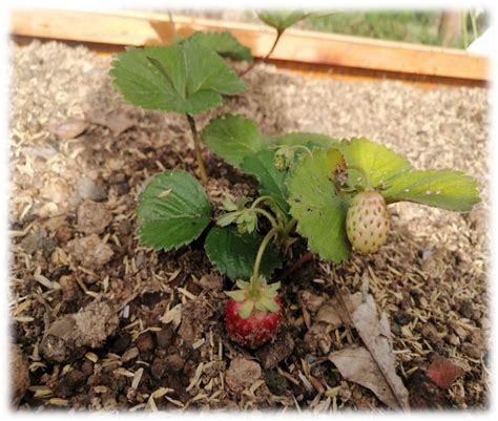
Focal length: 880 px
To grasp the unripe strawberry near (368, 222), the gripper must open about 1.8 centimetres.
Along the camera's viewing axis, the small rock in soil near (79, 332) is 41.2 centimetres out.
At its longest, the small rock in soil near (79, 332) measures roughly 3.9 centimetres.
